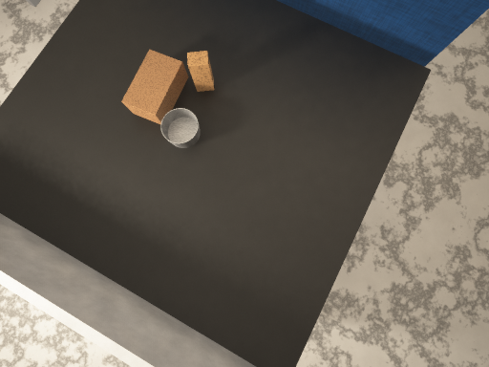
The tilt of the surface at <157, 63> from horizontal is 0 degrees.
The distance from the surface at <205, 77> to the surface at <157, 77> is 12.3 cm.
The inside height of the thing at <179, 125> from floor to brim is 4.2 cm.
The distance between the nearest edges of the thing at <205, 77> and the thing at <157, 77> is 2.4 cm.
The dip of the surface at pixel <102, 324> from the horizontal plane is 90 degrees.
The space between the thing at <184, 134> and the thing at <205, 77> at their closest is 7.8 cm.
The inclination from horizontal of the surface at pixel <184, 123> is 0 degrees.
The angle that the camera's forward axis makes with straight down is 10 degrees.
